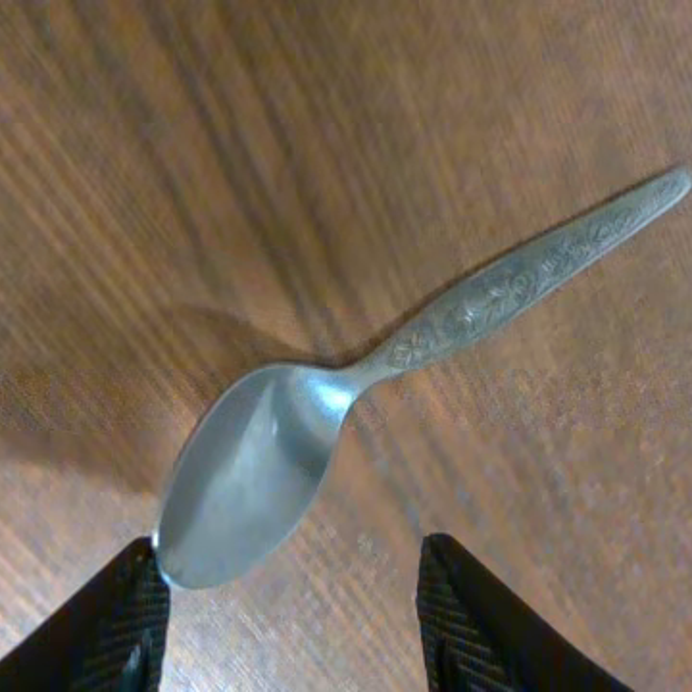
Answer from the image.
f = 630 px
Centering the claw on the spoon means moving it 0.6 centimetres to the left and 0.6 centimetres up.
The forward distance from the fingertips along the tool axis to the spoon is 2.2 centimetres.
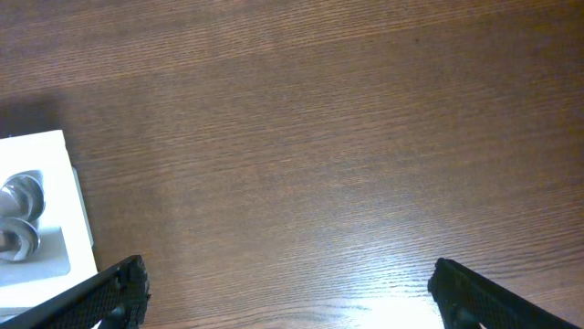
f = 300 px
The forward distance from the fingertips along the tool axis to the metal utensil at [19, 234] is 12.7 centimetres.
